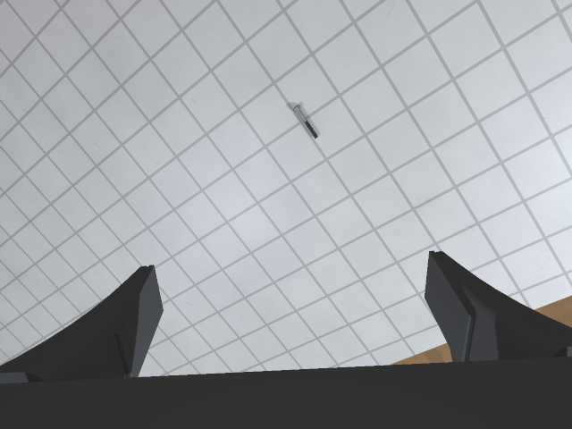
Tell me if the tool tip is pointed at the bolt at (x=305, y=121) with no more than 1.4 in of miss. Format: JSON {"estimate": true}
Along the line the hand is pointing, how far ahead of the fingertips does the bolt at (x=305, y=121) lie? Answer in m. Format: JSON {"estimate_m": 0.274}
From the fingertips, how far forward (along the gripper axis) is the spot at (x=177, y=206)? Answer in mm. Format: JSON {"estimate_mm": 307}
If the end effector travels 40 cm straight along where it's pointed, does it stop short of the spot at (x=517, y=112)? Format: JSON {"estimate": false}
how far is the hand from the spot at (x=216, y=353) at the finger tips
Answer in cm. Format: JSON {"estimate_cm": 43.1}
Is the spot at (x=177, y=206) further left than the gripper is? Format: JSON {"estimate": true}
